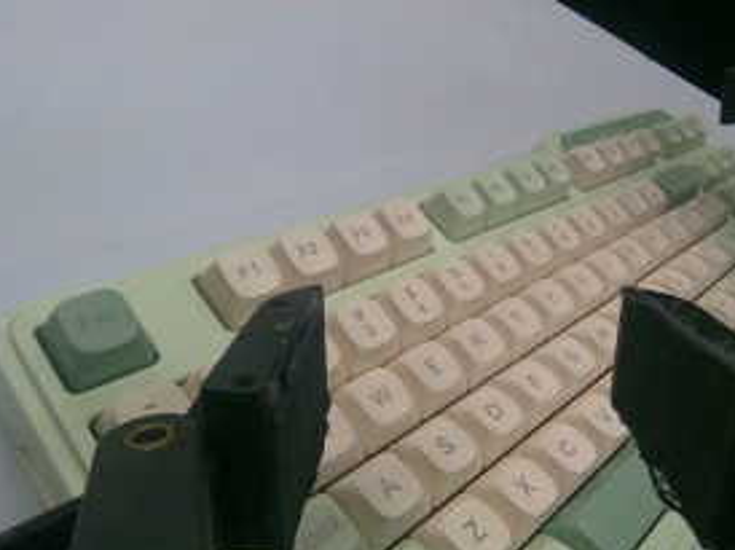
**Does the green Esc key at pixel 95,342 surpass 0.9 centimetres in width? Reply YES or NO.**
YES.

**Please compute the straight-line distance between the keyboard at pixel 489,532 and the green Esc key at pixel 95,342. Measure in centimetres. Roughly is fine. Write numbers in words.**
Nine centimetres.

